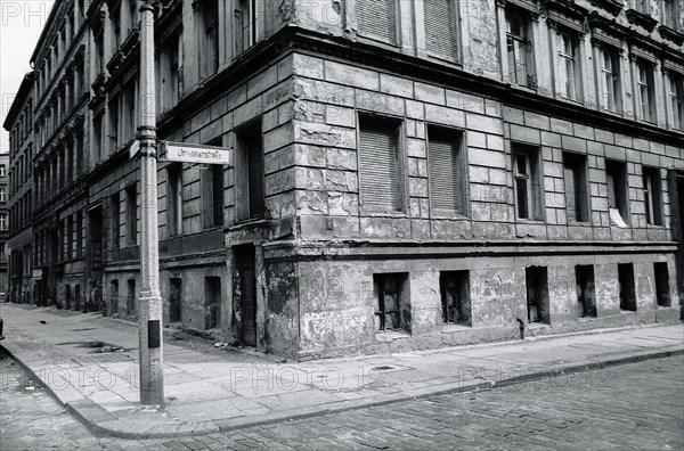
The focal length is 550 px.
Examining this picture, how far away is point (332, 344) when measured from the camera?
1055 centimetres

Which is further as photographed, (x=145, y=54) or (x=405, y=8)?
(x=405, y=8)

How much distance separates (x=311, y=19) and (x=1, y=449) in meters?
8.86

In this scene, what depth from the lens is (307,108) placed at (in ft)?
35.6

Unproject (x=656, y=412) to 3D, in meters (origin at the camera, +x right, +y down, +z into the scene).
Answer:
(3.84, 2.29, 6.71)

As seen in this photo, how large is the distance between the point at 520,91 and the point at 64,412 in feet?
43.6

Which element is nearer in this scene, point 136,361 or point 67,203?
point 136,361

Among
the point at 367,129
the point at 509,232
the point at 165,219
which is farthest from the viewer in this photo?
the point at 165,219

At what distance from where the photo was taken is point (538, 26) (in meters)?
16.5

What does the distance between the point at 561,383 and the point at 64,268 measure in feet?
91.2

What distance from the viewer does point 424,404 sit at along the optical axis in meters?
7.37

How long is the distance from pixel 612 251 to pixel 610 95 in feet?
18.9

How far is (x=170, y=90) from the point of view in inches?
693

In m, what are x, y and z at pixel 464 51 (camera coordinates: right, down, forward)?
(3.09, -4.39, 13.85)

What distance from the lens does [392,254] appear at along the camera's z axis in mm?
11680

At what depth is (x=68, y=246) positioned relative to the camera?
29.6 meters

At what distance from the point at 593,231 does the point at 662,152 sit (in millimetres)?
6391

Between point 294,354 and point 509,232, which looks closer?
point 294,354

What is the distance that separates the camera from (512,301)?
1396cm

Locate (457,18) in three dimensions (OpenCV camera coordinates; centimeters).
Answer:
(293, -523, 1388)

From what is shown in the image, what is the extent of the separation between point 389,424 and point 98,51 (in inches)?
990

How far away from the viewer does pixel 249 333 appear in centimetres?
1222

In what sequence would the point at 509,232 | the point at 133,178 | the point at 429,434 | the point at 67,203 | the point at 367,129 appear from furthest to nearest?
the point at 67,203
the point at 133,178
the point at 509,232
the point at 367,129
the point at 429,434
